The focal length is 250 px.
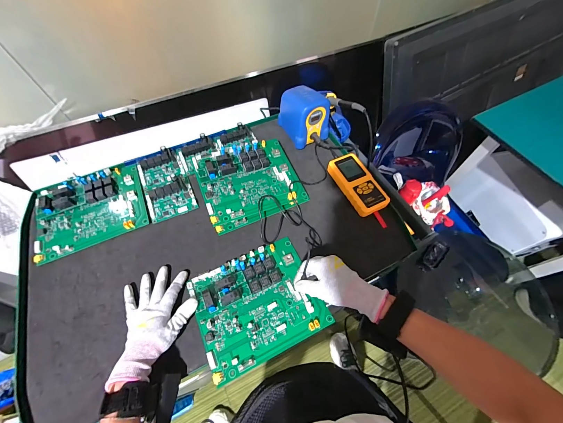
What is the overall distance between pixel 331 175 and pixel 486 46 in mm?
996

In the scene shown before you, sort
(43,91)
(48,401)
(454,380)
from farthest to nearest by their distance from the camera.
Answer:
1. (43,91)
2. (48,401)
3. (454,380)

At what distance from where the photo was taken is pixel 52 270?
45.3 centimetres

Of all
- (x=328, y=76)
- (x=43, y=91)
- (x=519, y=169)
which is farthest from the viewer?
(x=328, y=76)

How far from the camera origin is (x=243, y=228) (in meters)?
0.506

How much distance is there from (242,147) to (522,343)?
1490mm

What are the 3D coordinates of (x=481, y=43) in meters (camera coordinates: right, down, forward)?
(0.776, -0.652, 0.965)

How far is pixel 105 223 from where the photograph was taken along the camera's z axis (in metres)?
0.499

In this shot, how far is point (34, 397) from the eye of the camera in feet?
1.185

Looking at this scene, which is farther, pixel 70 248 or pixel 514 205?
pixel 514 205

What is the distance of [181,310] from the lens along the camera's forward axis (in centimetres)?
39.7

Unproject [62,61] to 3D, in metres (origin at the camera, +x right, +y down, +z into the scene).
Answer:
(-0.608, -0.417, 0.690)

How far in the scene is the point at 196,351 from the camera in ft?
1.299

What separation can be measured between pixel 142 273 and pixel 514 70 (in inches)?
63.42

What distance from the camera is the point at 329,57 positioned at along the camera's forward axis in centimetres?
117.1

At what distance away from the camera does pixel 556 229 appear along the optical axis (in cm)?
83.2

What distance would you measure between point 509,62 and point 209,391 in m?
1.919

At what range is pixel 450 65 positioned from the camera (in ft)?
3.147

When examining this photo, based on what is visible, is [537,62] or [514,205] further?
[537,62]

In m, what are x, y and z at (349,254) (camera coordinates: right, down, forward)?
(0.134, 0.084, 0.491)

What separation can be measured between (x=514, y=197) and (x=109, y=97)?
4.806 feet

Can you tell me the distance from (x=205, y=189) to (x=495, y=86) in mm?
1343

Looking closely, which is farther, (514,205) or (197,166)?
(514,205)
